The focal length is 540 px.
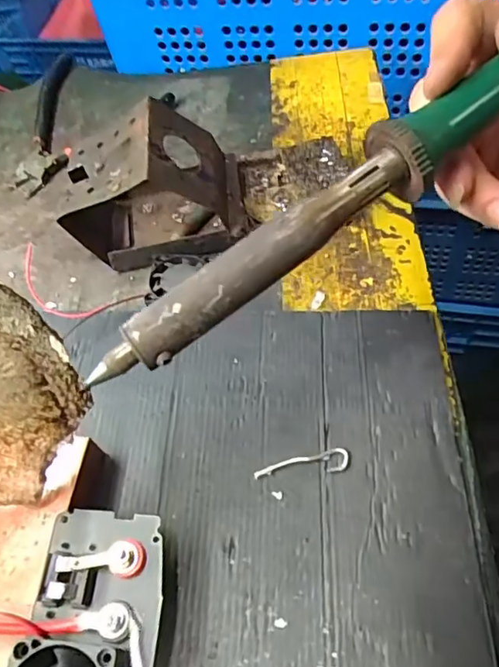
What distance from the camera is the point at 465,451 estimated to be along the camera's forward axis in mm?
270

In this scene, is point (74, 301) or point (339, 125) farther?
point (339, 125)

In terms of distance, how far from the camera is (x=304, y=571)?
0.808ft

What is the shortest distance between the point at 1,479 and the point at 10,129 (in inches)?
13.43

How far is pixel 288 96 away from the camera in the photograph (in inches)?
17.92

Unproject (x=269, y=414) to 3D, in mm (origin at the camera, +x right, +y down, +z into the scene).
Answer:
(11, 43, 291)

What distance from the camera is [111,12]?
559mm

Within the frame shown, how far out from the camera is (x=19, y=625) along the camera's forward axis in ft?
0.71

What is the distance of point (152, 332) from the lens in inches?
7.45

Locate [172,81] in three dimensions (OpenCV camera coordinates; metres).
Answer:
(-0.069, -0.226, 0.489)

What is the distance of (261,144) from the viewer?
42.9 centimetres

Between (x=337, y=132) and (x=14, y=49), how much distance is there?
133.5cm

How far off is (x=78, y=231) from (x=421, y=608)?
273mm

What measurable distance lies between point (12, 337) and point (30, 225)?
22.5cm

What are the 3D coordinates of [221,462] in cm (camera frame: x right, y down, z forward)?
(-1.4, 6.6, 28.0)

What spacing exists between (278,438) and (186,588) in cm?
8.2

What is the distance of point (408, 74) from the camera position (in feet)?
1.83

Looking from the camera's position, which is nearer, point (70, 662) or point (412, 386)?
point (70, 662)

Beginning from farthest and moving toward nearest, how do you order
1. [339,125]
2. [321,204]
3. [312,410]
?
[339,125] > [312,410] > [321,204]

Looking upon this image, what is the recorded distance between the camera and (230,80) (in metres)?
0.48

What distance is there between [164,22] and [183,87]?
13.4cm

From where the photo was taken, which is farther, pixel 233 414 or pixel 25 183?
pixel 25 183

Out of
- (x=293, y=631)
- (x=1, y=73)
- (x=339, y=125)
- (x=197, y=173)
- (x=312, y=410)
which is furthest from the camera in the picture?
(x=1, y=73)
